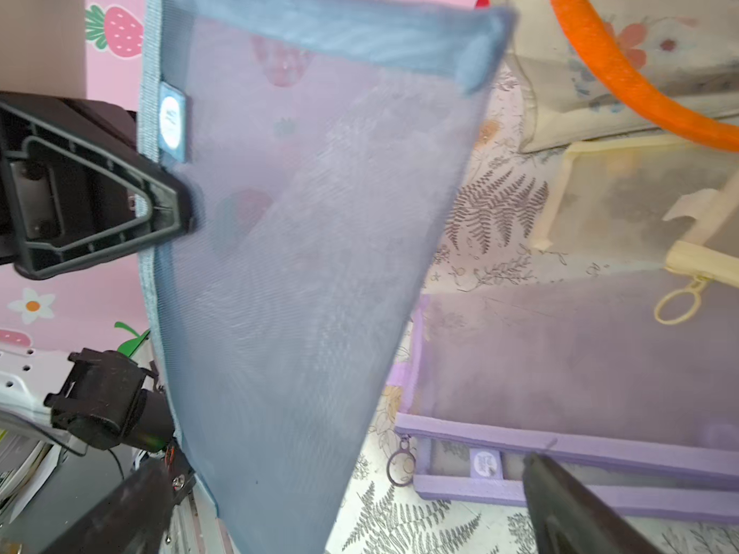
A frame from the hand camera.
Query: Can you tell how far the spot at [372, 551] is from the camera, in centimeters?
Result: That's 26.4 cm.
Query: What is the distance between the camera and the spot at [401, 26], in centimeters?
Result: Depth: 6.6 cm.
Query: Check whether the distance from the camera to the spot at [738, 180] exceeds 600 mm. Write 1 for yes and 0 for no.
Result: 0
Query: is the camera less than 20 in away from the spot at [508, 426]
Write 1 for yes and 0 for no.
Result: 1
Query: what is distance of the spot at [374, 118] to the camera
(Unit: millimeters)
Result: It's roughly 75 mm from the lens.
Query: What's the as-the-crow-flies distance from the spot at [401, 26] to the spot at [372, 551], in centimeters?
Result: About 30.4 cm.
